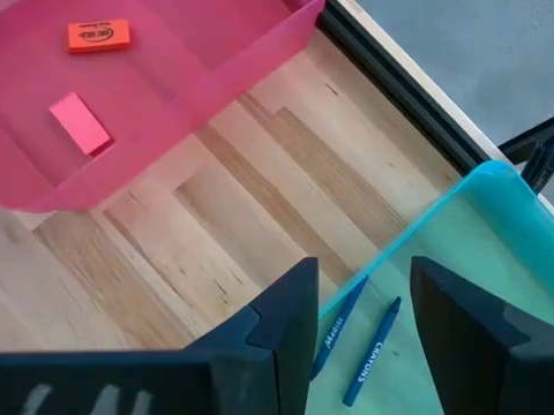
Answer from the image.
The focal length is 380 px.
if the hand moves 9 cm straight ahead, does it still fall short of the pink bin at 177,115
yes
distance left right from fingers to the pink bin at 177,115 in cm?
The lateral move that lines the hand up with the pink bin at 177,115 is 11.9 cm left.
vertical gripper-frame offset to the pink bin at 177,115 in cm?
The vertical component of the pink bin at 177,115's offset from the gripper axis, in the wrist image, is 2.5 cm up.
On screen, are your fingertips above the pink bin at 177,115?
No.
